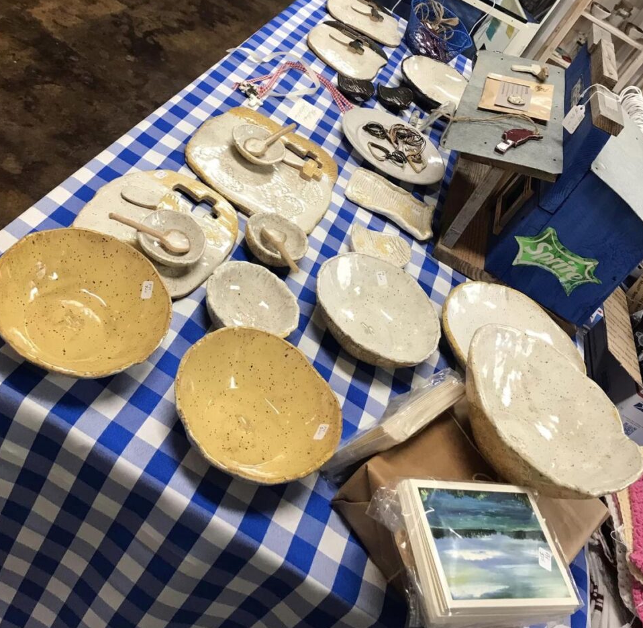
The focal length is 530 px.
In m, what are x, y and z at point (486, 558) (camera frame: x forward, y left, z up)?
(0.70, -0.22, -0.32)

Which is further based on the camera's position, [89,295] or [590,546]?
[590,546]

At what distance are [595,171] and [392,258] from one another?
0.48m

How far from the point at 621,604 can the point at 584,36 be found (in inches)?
153

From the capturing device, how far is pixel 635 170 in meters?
1.27

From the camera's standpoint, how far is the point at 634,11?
12.1 feet

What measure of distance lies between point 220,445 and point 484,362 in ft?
1.53

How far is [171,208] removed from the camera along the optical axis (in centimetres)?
111

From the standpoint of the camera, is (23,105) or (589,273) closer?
(589,273)

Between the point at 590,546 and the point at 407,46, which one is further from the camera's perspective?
the point at 407,46

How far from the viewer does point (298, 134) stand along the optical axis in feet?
4.97

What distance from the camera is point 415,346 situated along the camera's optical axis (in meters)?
1.12

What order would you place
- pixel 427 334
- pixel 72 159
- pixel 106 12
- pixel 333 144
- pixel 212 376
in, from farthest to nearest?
pixel 106 12, pixel 72 159, pixel 333 144, pixel 427 334, pixel 212 376

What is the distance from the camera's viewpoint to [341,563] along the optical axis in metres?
0.82

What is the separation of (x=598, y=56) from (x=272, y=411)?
1249 millimetres

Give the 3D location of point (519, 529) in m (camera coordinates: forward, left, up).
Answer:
(0.75, -0.28, -0.30)

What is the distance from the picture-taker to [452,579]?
664mm

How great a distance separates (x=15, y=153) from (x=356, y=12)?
1488 millimetres

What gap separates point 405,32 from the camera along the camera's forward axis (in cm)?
228

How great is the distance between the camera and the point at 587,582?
101cm

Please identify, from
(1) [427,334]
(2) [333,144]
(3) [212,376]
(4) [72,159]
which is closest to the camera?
(3) [212,376]

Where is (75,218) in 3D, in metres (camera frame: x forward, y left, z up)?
(1.00, 0.46, 0.18)

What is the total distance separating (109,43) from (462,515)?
2991 mm
